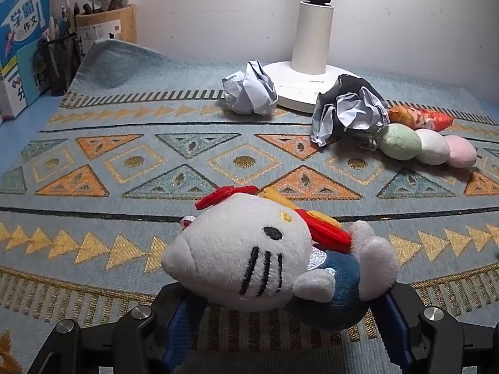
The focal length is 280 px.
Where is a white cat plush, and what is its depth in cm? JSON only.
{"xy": [275, 268], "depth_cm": 8.4}
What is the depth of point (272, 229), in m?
0.09
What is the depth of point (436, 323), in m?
0.07
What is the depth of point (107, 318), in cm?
11.8
